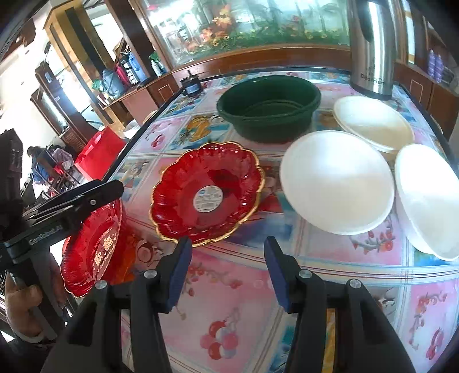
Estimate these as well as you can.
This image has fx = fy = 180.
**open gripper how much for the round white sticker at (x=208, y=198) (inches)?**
The round white sticker at (x=208, y=198): about 1.8 in.

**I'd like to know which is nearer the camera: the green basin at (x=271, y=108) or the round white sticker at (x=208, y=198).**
The round white sticker, by the look of it.

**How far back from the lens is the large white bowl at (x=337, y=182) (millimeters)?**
Close to 192 mm.

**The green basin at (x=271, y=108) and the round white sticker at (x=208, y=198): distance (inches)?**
Estimated: 9.1 in.

